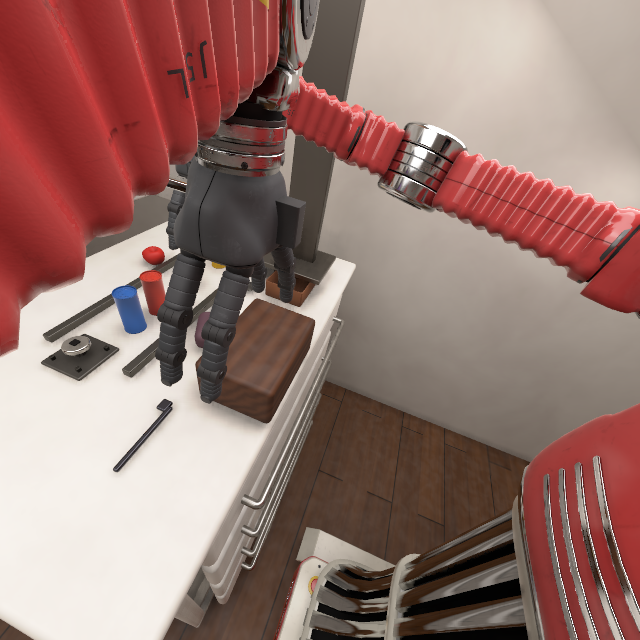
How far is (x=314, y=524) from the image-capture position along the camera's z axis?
1.197 m

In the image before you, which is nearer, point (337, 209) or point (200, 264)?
point (200, 264)

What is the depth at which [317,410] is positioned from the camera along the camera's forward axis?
159.5 cm

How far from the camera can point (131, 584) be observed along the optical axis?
35.2 centimetres

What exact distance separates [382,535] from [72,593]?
3.893 feet

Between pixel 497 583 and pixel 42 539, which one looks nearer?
pixel 497 583

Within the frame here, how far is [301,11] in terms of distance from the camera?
0.132 meters

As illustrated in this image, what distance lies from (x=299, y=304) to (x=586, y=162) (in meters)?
0.905

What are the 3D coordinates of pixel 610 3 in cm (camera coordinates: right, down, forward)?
(65.5, -71.3, 65.1)

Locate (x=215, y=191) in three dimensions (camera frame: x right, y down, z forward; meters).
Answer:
(-0.062, -0.077, 0.173)

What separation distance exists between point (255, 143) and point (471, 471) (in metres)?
1.793

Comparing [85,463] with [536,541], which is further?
[85,463]

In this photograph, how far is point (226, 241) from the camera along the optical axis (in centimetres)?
18.1

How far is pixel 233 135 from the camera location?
0.517ft

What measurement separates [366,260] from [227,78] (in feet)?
3.775

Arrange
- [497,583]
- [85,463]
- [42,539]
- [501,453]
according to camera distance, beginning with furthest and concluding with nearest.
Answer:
1. [501,453]
2. [85,463]
3. [42,539]
4. [497,583]

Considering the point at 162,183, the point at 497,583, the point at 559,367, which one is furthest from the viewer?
the point at 559,367

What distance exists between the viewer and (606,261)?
1.017ft

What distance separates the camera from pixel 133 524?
0.394 metres

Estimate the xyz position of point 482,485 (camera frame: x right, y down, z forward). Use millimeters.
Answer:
(815, 830, 1448)

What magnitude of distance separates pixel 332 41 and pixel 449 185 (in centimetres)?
42.8

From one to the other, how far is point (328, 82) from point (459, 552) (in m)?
0.876

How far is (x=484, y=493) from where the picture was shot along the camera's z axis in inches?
55.90
